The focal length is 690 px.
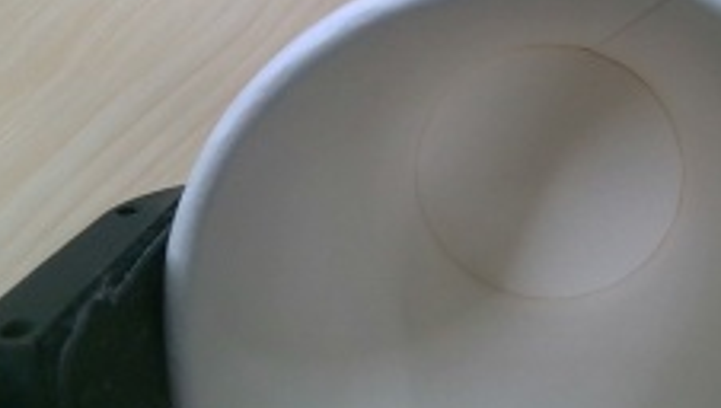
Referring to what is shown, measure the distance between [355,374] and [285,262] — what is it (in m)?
0.020

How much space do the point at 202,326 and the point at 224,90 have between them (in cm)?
16.9

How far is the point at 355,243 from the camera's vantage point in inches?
3.95

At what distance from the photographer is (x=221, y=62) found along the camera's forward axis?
24.4 centimetres

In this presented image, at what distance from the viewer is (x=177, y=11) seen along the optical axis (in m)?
0.253

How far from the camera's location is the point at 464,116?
10.3 cm

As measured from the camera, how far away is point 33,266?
0.763ft

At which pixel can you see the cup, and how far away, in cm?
[556,269], 11.4 cm

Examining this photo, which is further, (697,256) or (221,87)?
(221,87)

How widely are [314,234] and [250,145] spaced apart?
0.90 inches

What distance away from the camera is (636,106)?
9.8 cm

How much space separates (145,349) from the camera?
77 millimetres

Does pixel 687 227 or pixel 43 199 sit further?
pixel 43 199

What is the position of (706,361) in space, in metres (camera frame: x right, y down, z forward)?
(0.046, 0.021, 0.088)

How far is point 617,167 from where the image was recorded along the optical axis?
4.06 inches

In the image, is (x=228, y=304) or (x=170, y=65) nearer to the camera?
(x=228, y=304)

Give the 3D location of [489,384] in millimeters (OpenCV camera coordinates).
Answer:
(19, 27, 103)

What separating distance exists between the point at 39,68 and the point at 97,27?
2.4cm
